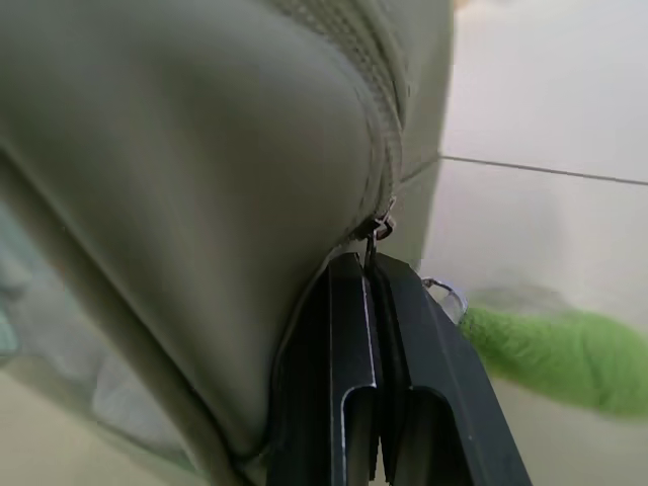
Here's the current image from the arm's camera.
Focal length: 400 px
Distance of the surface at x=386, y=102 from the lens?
Approx. 7.8 cm.
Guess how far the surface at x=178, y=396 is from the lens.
Approx. 6.0 cm.
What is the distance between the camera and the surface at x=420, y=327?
Approx. 6.4 cm.
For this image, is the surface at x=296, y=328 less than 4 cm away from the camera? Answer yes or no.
No.
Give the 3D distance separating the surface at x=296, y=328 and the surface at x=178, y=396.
Approx. 2.1 cm.
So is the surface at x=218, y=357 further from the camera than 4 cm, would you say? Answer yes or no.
Yes.
